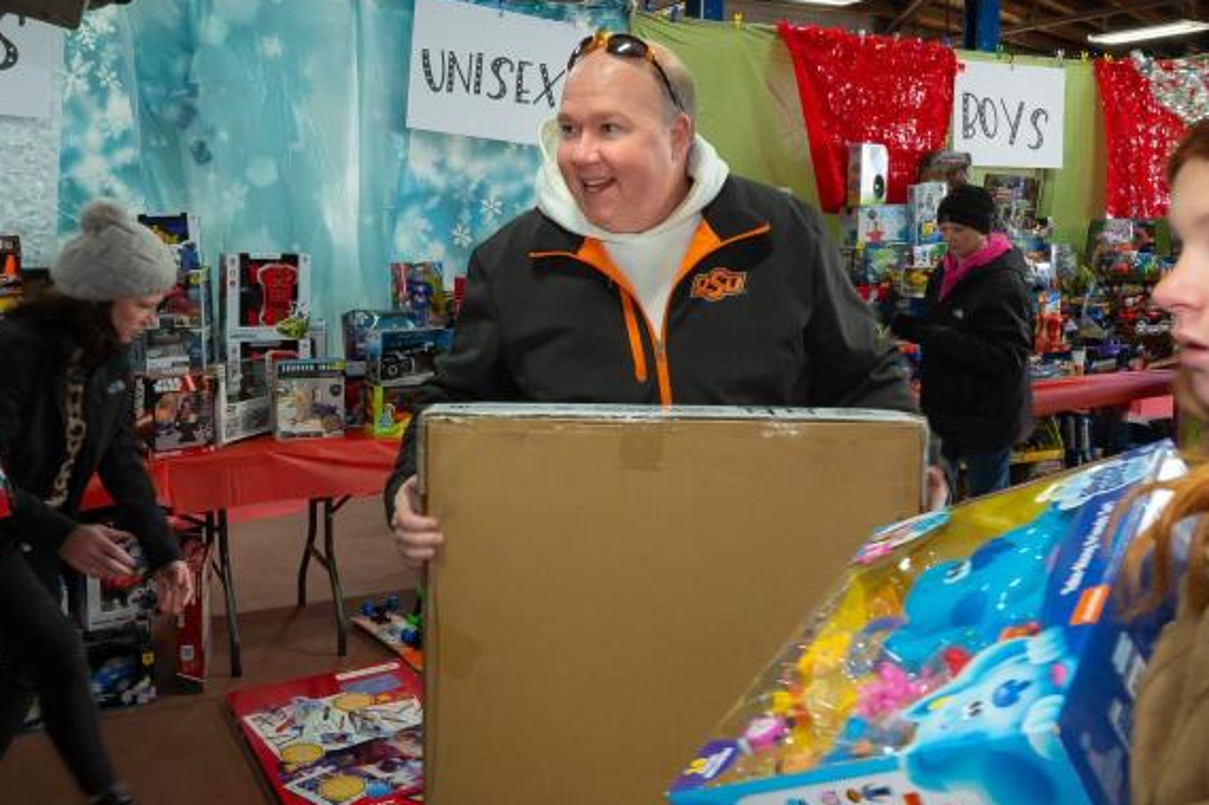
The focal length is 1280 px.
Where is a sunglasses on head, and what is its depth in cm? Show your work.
Position in the image: (627, 52)
Opposite edges: (585, 35), (687, 107)
Size in the image = sqrt((687 - 585)^2 + (107 - 35)^2) = 125 px
Real size ≈ 13.6 cm
Depth = focal length * real size / size in the image = 1280 * 13.6 / 125 = 139.3 cm
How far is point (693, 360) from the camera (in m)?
1.350
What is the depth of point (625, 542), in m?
1.085
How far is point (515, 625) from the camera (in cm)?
110.5
